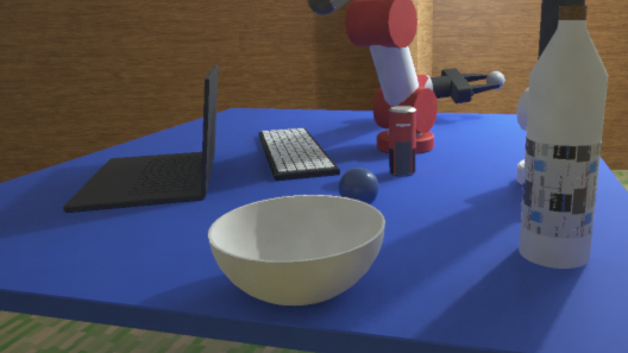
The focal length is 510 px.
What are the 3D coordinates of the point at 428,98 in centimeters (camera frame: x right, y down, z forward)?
(26.8, -18.2, 115.5)

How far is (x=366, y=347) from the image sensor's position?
50.7cm

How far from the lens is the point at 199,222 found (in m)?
0.821

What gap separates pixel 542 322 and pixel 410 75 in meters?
0.726

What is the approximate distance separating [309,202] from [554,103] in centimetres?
32.6

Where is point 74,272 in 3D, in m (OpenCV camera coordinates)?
(-0.294, 0.119, 0.682)

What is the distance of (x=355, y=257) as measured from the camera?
511mm

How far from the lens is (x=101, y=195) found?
0.943 metres

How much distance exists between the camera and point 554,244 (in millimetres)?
592

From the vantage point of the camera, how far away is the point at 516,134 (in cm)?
130.8

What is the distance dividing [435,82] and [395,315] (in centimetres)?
107.9

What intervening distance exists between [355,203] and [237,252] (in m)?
0.154

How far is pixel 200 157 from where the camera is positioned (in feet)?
3.841

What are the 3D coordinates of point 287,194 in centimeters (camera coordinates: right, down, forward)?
(-4.5, 3.2, 93.1)

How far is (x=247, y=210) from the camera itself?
0.652 m

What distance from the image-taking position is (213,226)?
1.935 ft

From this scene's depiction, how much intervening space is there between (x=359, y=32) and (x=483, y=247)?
578 mm
